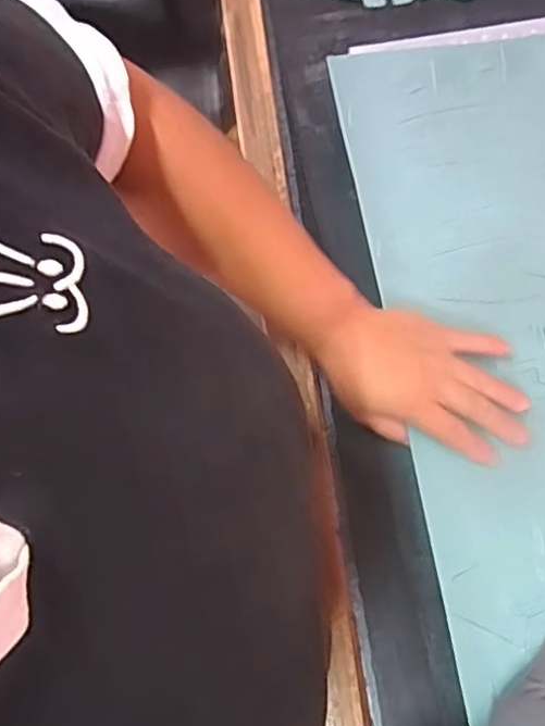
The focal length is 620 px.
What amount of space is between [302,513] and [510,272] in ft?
0.945

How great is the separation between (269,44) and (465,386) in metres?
0.359

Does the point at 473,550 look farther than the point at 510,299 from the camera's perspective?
No

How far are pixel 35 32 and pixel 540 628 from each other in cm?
43.3

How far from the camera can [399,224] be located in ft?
1.539

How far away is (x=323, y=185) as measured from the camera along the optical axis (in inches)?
20.41

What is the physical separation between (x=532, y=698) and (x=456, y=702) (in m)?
0.070

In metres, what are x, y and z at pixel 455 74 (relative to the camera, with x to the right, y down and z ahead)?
(0.157, -0.243, 0.503)

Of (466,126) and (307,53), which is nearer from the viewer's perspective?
(466,126)

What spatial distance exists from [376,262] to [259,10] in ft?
0.883

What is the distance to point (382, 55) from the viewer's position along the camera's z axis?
1.682 feet

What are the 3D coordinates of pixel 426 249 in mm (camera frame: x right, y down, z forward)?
(123, -88, 467)

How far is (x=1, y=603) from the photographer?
15.5 centimetres

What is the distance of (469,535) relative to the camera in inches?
16.00

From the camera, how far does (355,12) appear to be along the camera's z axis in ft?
1.835

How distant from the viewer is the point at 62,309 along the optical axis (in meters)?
0.188

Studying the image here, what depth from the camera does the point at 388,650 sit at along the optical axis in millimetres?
432

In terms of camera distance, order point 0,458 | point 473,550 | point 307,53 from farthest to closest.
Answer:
1. point 307,53
2. point 473,550
3. point 0,458

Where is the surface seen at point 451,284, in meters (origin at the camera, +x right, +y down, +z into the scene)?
(0.140, -0.060, 0.458)

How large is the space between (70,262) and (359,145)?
1.154 ft

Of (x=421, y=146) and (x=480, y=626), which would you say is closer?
(x=480, y=626)

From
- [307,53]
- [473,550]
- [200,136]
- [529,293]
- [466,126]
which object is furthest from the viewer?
[307,53]

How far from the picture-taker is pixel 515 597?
1.297ft
